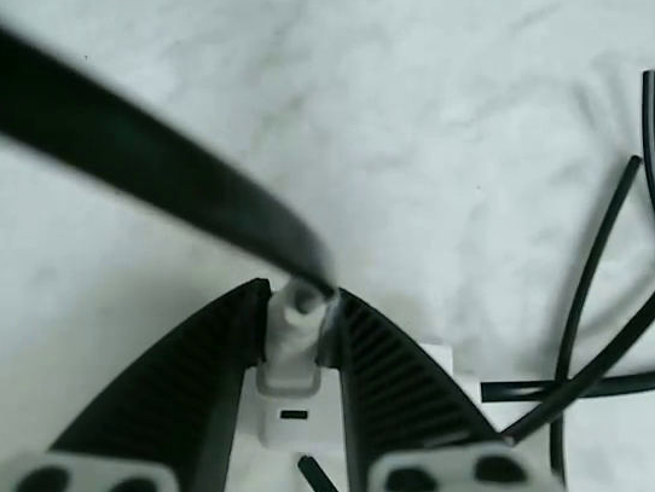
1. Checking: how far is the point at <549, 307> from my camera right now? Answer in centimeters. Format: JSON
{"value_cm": 16.4}
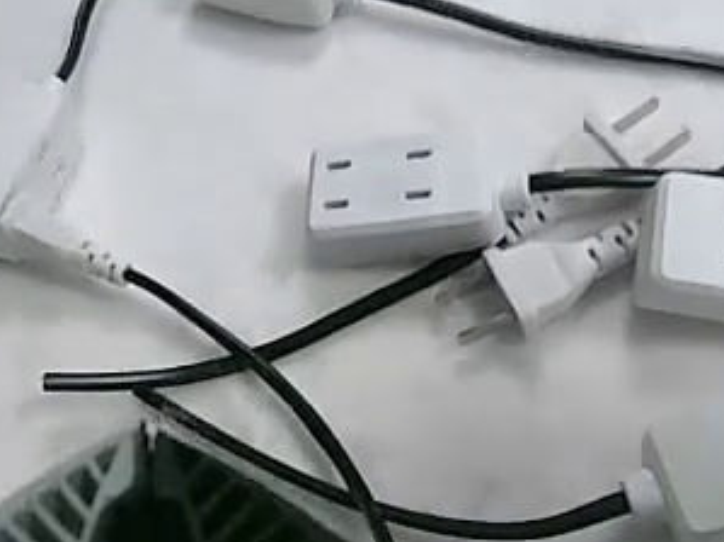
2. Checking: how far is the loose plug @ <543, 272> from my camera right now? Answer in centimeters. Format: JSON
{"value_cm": 27.8}
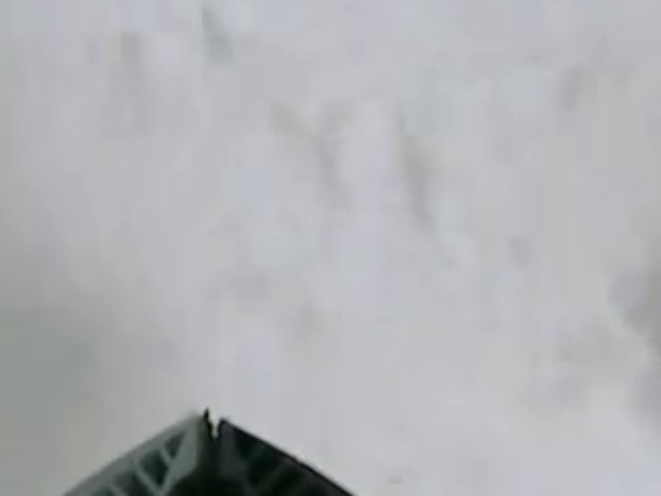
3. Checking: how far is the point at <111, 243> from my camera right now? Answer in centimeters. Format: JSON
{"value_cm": 21.5}
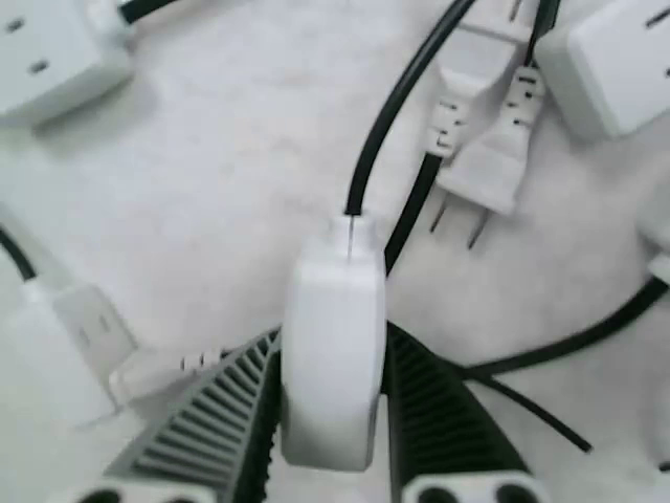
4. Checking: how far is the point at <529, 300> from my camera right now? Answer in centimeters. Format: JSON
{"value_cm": 15.7}
